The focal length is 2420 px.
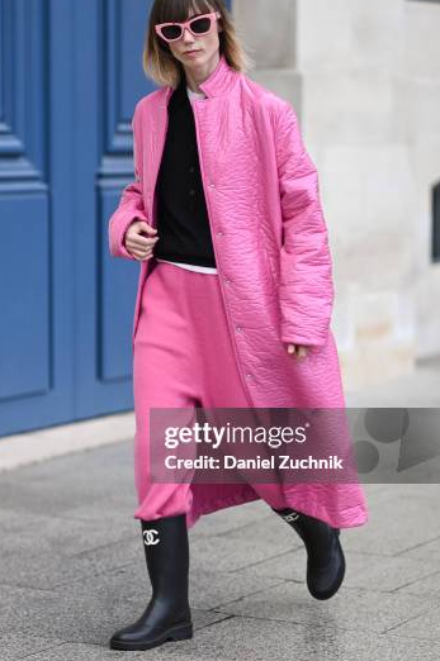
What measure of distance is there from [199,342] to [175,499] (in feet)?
1.60

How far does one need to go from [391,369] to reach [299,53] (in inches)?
89.2

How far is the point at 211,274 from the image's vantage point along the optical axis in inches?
280

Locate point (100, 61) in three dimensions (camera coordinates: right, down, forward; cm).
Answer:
(-58, -132, 1188)

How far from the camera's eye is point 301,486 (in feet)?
24.1

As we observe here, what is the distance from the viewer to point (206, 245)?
7.09m

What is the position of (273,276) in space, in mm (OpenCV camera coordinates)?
(156, -158, 7113)

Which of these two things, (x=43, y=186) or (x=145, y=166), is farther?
(x=43, y=186)

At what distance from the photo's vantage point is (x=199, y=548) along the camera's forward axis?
28.6ft

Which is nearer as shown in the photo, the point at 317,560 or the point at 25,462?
the point at 317,560

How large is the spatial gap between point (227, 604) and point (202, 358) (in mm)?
936

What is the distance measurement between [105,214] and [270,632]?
197 inches

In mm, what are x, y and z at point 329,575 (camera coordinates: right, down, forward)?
(337, 758, 7496)

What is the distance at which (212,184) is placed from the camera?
7.02 m

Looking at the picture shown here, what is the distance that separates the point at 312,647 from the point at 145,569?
1361 millimetres

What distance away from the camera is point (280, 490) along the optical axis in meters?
7.35

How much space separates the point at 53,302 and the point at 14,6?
1444 mm

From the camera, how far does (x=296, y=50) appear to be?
12.8 meters

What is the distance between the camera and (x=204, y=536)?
8.99m

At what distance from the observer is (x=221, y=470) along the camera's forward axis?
743cm
